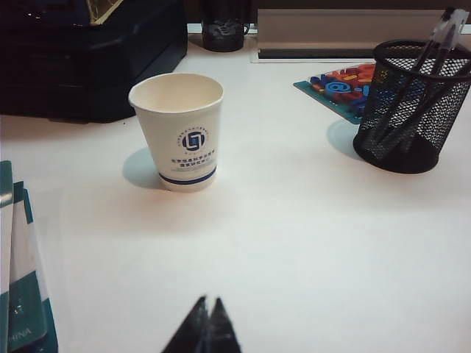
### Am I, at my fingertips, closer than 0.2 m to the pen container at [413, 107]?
no

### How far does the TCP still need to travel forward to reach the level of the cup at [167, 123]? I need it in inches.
roughly 6.7 in

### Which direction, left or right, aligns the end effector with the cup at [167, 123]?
left

